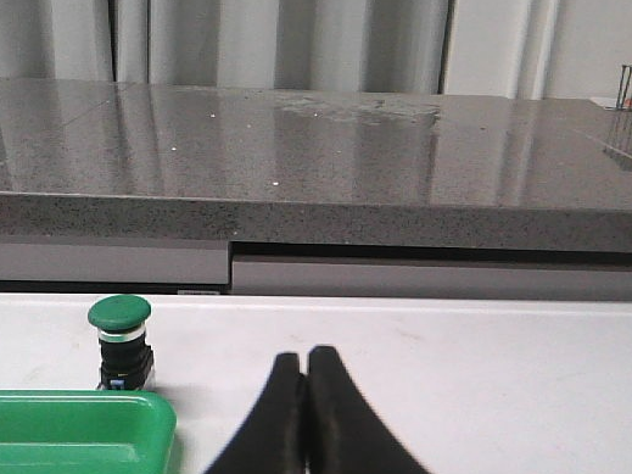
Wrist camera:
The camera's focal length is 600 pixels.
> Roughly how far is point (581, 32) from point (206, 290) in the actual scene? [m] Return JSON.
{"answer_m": 0.875}
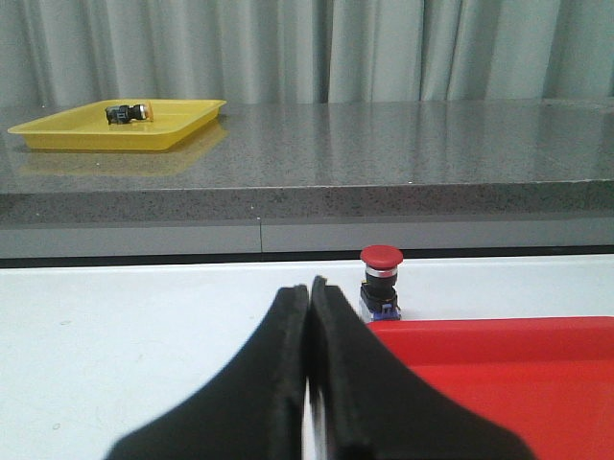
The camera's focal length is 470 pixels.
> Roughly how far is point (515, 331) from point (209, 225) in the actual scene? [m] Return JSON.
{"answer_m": 0.345}
